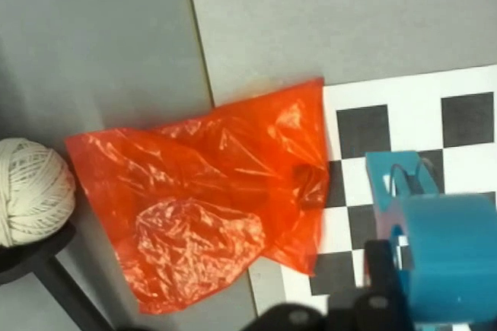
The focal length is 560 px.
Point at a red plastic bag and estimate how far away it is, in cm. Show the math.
Location: (205, 186)
Edges: (104, 228), (328, 176)
Apparent size = √((328 - 104)² + (228 - 176)²) = 230 px
Actual size ≈ 18.1 cm
Depth = focal length × actual size / apparent size = 560 × 18.1 / 230 = 44.1 cm
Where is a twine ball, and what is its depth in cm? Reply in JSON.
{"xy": [15, 180], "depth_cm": 39.0}
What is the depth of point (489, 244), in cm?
13.4
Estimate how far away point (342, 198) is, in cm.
45.6
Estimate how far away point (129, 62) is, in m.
0.42
